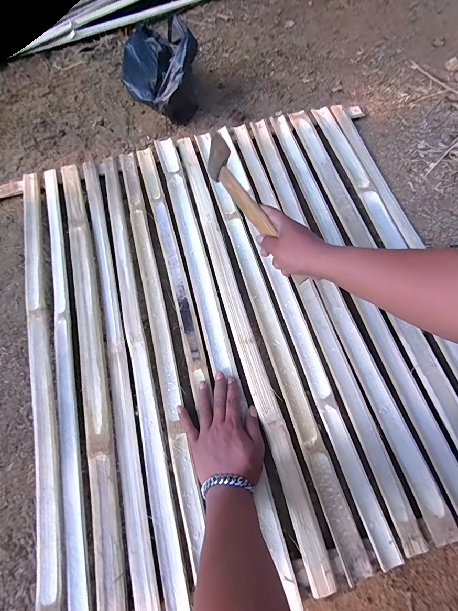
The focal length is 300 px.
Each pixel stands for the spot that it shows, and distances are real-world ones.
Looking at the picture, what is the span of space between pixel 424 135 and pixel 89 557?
1075 millimetres

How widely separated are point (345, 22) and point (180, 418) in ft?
3.983

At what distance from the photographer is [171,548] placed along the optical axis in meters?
0.415

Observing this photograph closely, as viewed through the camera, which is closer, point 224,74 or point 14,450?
point 14,450

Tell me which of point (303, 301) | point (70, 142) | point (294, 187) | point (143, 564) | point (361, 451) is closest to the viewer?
point (143, 564)

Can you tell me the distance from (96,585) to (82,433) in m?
0.196

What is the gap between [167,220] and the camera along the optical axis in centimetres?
64.6

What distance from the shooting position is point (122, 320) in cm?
55.9

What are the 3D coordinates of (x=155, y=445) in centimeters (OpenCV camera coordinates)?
(-11.6, 22.0, 46.8)

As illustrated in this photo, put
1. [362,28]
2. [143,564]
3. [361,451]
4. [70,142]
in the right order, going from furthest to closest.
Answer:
[362,28], [70,142], [361,451], [143,564]

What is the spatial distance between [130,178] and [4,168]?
0.338m

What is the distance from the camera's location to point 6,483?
48.9cm

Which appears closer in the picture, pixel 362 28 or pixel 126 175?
pixel 126 175

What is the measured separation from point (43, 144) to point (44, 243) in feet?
1.056

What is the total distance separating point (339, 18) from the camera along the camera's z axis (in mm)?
920

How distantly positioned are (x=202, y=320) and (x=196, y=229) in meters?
0.201

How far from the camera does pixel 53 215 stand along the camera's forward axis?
2.206 ft

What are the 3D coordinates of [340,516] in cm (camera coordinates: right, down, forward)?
(16.1, 30.5, 43.0)

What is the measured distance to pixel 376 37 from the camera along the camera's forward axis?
878 mm

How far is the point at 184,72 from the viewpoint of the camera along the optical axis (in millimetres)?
653

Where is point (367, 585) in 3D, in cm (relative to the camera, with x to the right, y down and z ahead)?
(19.7, 39.9, 42.5)

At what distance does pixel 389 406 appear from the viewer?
0.491m

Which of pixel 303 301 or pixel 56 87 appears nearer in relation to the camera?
pixel 303 301
